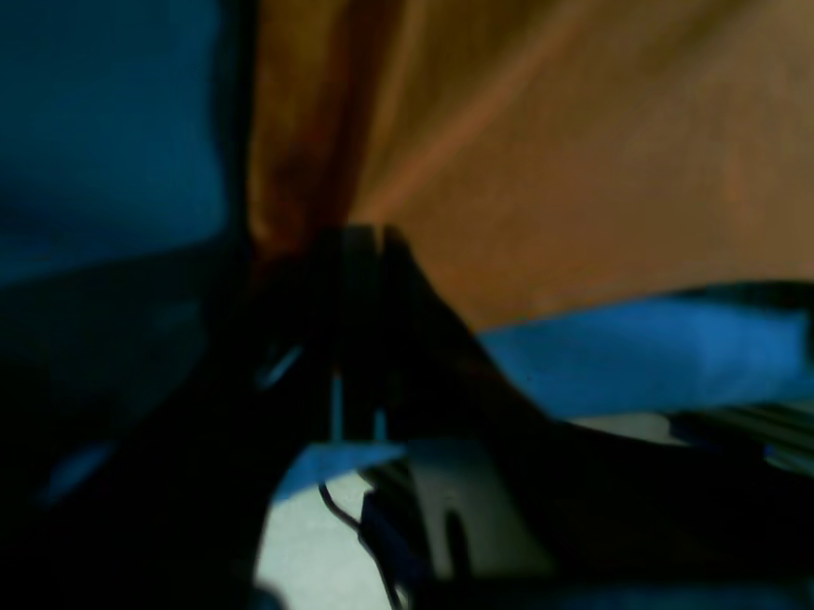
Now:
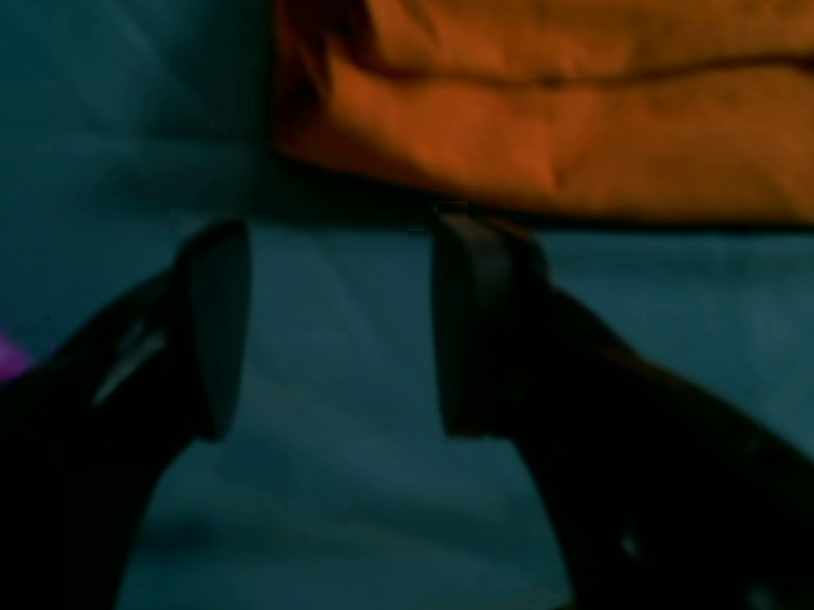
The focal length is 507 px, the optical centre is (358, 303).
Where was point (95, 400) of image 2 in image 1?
on the gripper
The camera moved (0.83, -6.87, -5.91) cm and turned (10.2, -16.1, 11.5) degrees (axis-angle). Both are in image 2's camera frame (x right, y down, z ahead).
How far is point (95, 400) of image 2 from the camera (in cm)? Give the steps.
Same point in image 1: it moves with the camera, so can't triangulate
Estimated depth: about 6.6 cm
